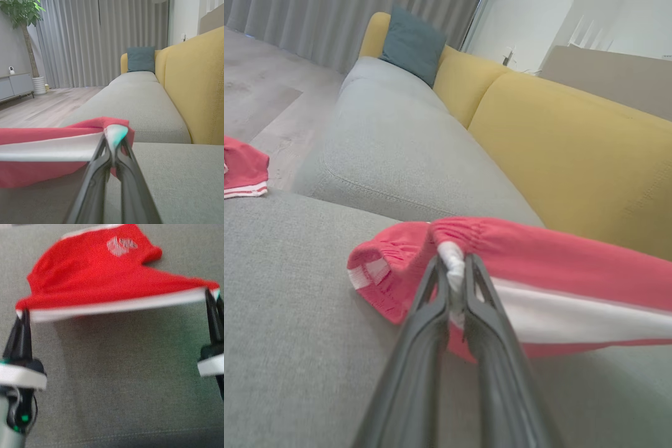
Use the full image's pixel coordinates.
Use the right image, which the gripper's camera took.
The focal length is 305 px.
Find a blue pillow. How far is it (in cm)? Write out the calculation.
Pixel: (414, 39)
Edge pixels: (387, 31), (439, 60)
Size in pixels = √((439 − 387)² + (60 − 31)²) = 60 px
Real size ≈ 44.4 cm
Depth = focal length × real size ÷ size in pixels = 305 × 44.4 ÷ 60 = 225.7 cm
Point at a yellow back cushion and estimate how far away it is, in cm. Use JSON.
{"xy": [603, 156], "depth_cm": 71.0}
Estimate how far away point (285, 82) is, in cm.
200.3
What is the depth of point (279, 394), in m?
0.16
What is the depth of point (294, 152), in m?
1.24
